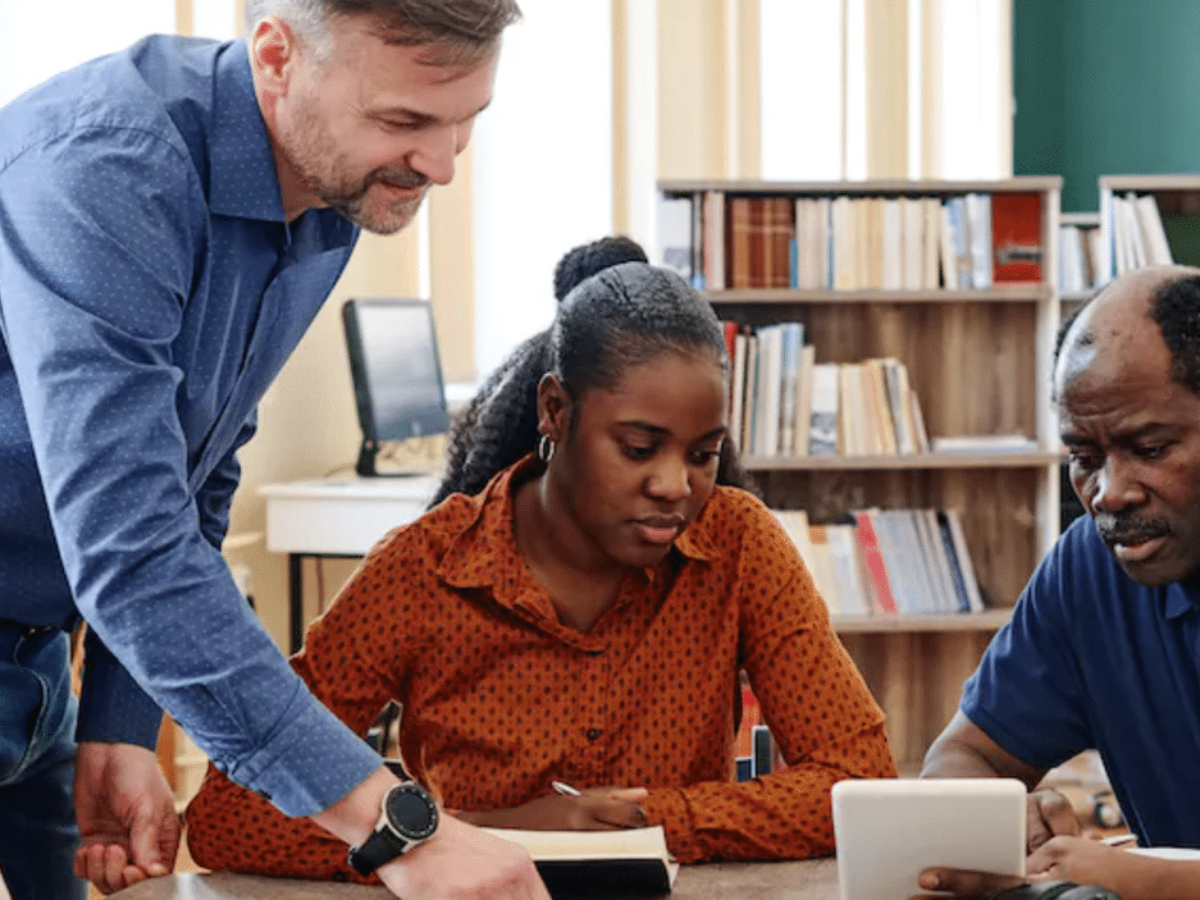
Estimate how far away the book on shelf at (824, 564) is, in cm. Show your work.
Edge pixels: (813, 523), (830, 613)
Real size ≈ 21.8 cm
Size in pixels = √((830 - 813)² + (613 - 523)²) = 92 px
Focal length ≈ 1890 px
Distance = focal length × real size / size in pixels = 1890 × 21.8 / 92 = 447.8 cm
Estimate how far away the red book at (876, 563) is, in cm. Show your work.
Edge pixels: (858, 511), (887, 614)
Real size ≈ 25.6 cm
Size in pixels = √((887 - 858)² + (614 - 511)²) = 107 px
Distance = focal length × real size / size in pixels = 1890 × 25.6 / 107 = 452.2 cm
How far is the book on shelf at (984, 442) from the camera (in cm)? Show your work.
Edge pixels: (930, 443), (1037, 443)
Real size ≈ 25.2 cm
Size in pixels = 1037 - 930 = 107 px
Distance = focal length × real size / size in pixels = 1890 × 25.2 / 107 = 445.1 cm
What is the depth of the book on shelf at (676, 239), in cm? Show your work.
Edge pixels: (685, 198), (685, 279)
Real size ≈ 19.3 cm
Size in pixels = 279 - 198 = 81 px
Distance = focal length × real size / size in pixels = 1890 × 19.3 / 81 = 450.3 cm
